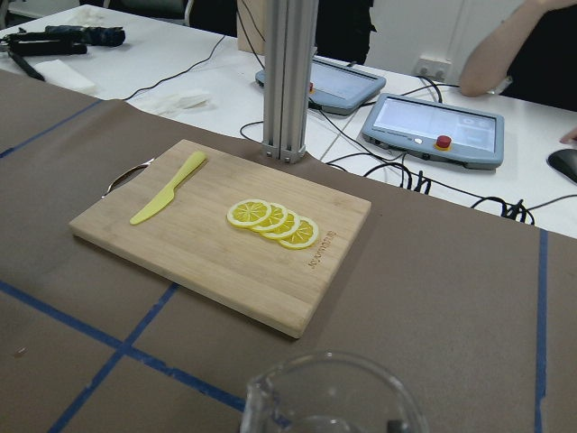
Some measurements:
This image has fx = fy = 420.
depth to pixel 114,276:
494 millimeters
depth to pixel 140,382:
400 millimeters
depth to pixel 449,18:
2154 millimeters
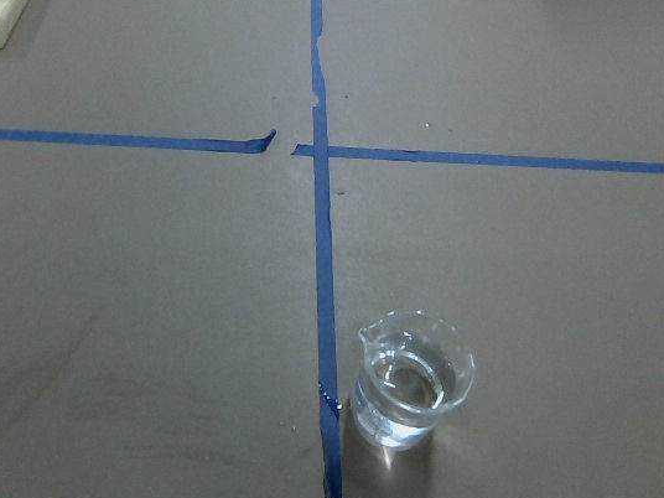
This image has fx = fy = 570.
depth to pixel 341,420:
294 millimeters
depth to pixel 373,149:
408 millimeters
depth to pixel 493,37:
503 millimeters
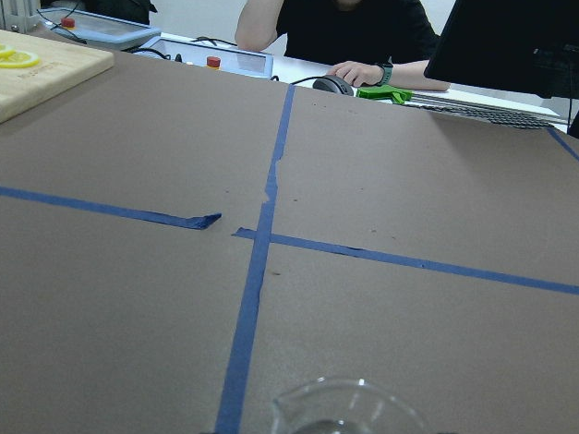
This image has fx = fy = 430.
depth to pixel 348,418:
190 millimeters
depth to pixel 339,50:
1264 millimeters
depth to pixel 1,63:
429 millimeters
